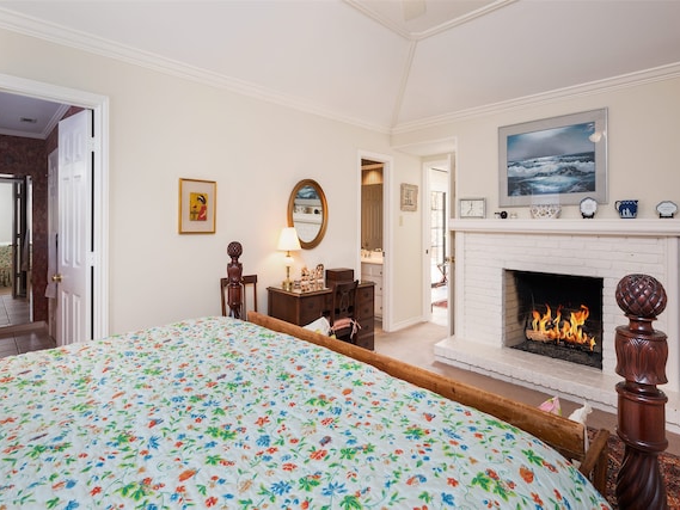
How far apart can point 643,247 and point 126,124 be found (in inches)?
163

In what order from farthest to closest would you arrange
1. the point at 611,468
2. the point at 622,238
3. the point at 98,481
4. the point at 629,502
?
the point at 622,238 > the point at 611,468 > the point at 629,502 > the point at 98,481

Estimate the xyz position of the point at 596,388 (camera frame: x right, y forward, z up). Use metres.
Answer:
(2.04, 3.19, -1.06)

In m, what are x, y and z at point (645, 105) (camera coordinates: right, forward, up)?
(2.51, 3.30, 1.23)

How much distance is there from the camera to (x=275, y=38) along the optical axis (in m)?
3.21

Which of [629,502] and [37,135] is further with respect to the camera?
[37,135]

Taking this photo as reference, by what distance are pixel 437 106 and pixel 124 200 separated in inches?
130

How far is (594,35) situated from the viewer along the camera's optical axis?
3105mm

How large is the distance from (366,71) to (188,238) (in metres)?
2.35

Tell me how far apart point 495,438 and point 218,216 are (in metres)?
2.92

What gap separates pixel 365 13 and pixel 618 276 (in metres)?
3.05

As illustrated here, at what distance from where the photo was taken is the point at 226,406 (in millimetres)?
1245

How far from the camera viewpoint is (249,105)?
363 centimetres

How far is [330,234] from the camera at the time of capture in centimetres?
449

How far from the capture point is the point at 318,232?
4.35 metres

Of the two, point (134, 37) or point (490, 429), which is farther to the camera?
point (134, 37)

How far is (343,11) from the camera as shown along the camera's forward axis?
3.17 meters

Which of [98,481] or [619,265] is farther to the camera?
[619,265]

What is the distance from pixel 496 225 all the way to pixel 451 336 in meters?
1.44

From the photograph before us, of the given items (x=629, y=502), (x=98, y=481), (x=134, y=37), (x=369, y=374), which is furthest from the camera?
(x=134, y=37)

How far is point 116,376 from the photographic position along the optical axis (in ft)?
4.85

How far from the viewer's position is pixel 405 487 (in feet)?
2.83

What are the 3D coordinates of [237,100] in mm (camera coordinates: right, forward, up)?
(-927, 3538, 1388)
